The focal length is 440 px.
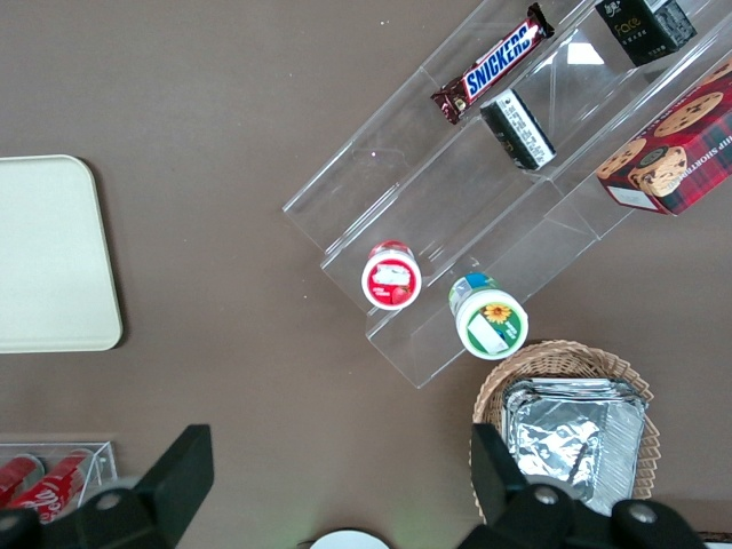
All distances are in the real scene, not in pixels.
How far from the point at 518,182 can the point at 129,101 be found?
477mm

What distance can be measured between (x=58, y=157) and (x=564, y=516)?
2.214ft

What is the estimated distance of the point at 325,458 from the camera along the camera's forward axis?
0.653 meters

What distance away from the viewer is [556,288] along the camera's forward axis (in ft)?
1.891

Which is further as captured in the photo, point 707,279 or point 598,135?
point 707,279

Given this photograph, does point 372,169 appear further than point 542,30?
Yes

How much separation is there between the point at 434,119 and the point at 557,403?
38.3 centimetres

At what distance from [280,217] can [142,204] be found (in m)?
0.184

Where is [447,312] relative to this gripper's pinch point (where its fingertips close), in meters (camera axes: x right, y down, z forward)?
(0.085, -0.016, 0.282)

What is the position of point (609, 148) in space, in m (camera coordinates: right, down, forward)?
(0.213, -0.114, 0.391)

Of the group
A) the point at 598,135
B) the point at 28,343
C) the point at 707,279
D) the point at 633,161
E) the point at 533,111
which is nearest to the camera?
the point at 633,161

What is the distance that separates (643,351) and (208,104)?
65.2 cm

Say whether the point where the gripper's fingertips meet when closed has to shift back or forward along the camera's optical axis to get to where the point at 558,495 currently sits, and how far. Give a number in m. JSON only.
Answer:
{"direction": "back", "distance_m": 0.061}

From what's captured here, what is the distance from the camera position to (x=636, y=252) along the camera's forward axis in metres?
0.561

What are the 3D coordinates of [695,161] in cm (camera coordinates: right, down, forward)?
(23.0, -8.1, 31.0)

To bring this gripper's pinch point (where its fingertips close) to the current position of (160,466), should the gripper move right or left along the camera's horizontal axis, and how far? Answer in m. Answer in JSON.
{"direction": "left", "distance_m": 0.044}

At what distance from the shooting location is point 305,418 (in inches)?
25.16

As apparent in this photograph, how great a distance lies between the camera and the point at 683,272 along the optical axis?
565mm

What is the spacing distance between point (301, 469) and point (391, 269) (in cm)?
41.2

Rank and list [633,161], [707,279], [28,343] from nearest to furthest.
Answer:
[633,161] < [707,279] < [28,343]

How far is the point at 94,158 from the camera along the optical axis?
1.844 feet

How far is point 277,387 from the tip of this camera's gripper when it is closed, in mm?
502

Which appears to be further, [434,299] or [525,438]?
[525,438]

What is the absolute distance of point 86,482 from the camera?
2.064 feet

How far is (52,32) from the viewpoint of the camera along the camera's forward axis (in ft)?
1.736

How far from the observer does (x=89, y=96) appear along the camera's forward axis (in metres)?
0.544

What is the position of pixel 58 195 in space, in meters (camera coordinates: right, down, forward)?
(-0.411, -0.105, 0.573)
